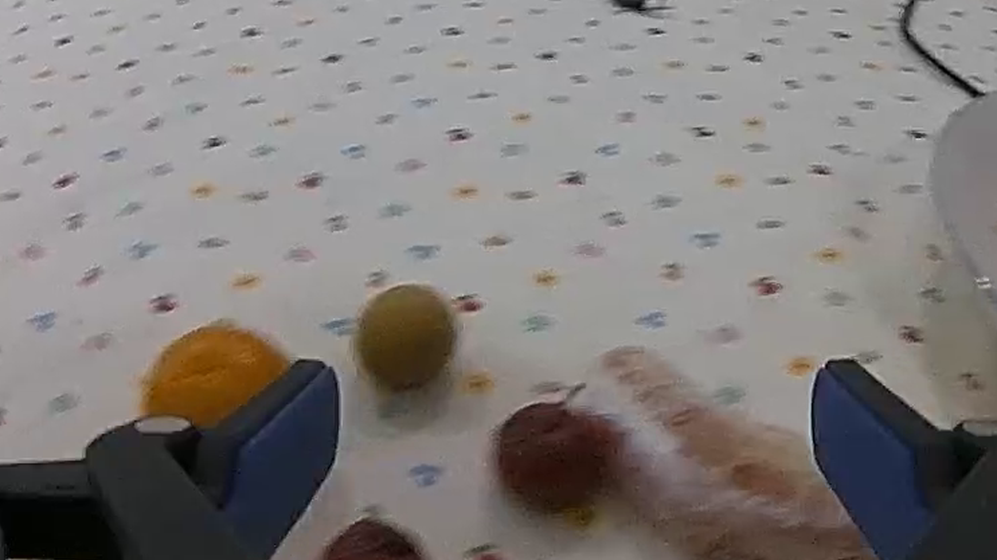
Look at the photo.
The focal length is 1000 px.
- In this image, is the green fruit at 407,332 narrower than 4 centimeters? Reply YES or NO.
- YES
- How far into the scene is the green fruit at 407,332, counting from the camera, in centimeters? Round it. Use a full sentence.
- The green fruit at 407,332 sits 25 centimeters from the camera.
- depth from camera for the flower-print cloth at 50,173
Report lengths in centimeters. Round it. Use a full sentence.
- Looking through the camera, the flower-print cloth at 50,173 is about 32 centimeters away.
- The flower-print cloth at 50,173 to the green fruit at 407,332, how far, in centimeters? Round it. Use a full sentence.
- The flower-print cloth at 50,173 and the green fruit at 407,332 are 17 centimeters apart.
